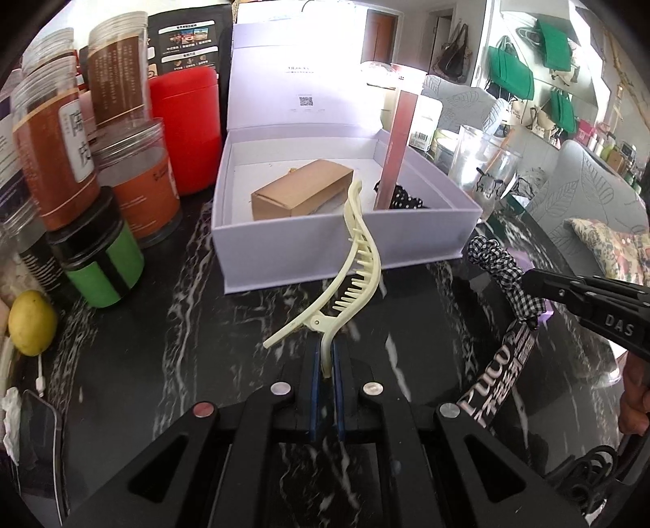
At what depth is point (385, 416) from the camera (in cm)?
6.2

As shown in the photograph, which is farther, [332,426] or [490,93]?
[490,93]

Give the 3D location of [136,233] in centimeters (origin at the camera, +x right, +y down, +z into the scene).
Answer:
(-17.3, -3.8, 18.0)

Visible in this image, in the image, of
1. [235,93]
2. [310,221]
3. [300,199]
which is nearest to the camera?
[310,221]

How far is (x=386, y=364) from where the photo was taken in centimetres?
15.0

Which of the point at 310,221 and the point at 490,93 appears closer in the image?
the point at 310,221

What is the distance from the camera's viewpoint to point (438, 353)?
0.157 metres

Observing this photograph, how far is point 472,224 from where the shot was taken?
0.643ft

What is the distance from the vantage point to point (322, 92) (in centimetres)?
30.3

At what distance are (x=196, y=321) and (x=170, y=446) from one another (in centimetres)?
12.2

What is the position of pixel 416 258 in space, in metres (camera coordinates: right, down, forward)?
(0.082, -0.015, 0.210)

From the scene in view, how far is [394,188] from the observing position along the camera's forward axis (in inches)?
9.05

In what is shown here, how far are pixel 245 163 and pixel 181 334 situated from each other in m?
0.254

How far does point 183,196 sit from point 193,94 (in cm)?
12.5

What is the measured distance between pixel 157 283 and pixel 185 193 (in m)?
0.133

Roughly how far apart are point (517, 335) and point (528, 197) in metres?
1.975

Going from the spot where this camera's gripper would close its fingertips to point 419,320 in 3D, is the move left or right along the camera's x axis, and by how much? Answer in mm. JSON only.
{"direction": "right", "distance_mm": 72}

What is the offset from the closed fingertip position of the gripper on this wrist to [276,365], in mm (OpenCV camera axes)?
(-29, 21, 14)

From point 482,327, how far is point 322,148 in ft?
0.992

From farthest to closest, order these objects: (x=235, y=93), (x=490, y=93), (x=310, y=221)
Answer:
(x=490, y=93) > (x=235, y=93) > (x=310, y=221)

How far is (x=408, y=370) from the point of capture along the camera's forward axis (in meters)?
0.148

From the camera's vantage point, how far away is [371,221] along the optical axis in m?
0.163

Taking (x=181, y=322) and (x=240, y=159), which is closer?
(x=181, y=322)

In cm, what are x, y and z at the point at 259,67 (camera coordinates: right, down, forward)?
(-10.4, -33.4, 28.8)

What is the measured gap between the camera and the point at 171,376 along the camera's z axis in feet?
0.421

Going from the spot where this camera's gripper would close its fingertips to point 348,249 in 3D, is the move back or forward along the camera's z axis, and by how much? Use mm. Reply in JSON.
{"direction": "forward", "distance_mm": 47}

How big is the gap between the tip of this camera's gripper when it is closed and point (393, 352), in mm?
56
